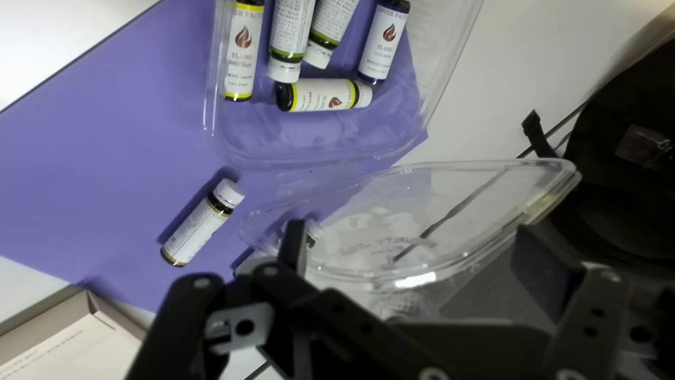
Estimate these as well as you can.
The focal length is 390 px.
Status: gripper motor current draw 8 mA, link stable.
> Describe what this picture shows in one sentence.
A black gripper holds a clear plastic lid or container over a table with a purple sheet, where small labelled bottles lie in and beside a clear tray.
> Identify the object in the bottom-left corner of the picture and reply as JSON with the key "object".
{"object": "box"}
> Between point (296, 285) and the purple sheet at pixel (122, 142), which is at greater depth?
purple sheet at pixel (122, 142)
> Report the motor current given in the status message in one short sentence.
The gripper motor current is 8 mA.
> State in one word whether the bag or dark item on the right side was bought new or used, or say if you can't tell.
Unknown
